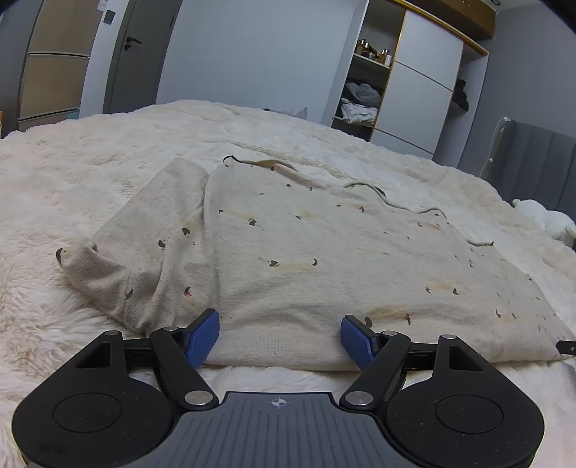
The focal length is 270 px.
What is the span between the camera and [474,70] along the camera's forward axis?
1456 millimetres

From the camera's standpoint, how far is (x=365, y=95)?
5.537 feet

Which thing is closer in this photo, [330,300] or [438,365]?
[438,365]

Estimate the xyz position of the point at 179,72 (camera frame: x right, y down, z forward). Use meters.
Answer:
(-1.004, -1.749, 2.004)

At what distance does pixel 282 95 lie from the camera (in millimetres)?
1905

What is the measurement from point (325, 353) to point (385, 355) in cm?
4.8

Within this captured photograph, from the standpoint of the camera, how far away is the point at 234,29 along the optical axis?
1.737 m

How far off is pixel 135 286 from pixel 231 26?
2.642m

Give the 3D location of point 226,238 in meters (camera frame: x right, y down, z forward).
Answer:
(-0.038, -0.012, 0.176)

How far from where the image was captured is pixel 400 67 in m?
1.517

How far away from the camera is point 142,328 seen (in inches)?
4.68

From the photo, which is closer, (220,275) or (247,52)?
(220,275)

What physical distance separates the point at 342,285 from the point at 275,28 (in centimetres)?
243.9

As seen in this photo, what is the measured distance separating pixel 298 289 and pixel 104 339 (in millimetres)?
105

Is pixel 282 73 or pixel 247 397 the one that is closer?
pixel 247 397

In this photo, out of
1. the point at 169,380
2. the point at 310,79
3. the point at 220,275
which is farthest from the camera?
the point at 310,79

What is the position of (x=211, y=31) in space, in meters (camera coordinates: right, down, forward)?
(-0.671, -2.071, 1.783)

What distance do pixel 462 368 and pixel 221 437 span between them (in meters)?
0.077

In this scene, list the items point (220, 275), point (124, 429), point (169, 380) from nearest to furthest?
1. point (124, 429)
2. point (169, 380)
3. point (220, 275)

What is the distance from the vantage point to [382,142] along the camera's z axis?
1796 millimetres

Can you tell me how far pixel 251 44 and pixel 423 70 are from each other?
142.7 centimetres

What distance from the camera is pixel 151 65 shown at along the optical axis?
1.865 meters

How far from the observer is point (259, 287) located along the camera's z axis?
15.0cm
